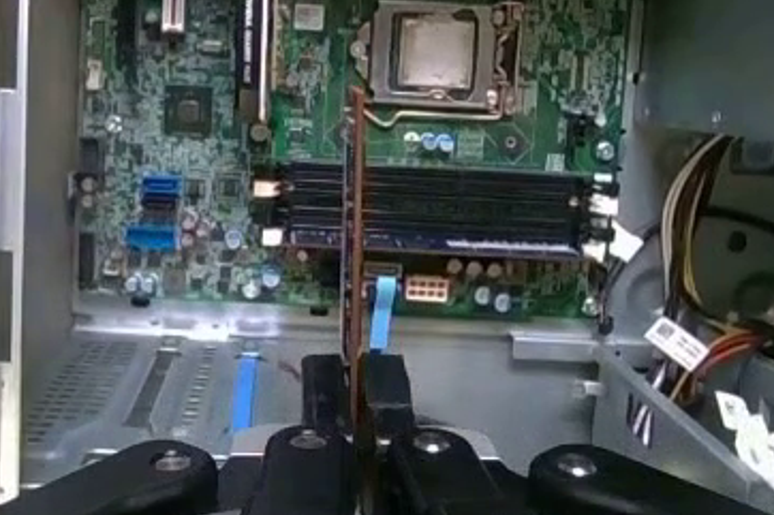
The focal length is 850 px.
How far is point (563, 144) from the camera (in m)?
0.385
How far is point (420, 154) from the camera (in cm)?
38.6
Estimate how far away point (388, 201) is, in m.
0.381
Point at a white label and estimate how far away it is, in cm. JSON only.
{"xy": [666, 336], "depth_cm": 37.0}
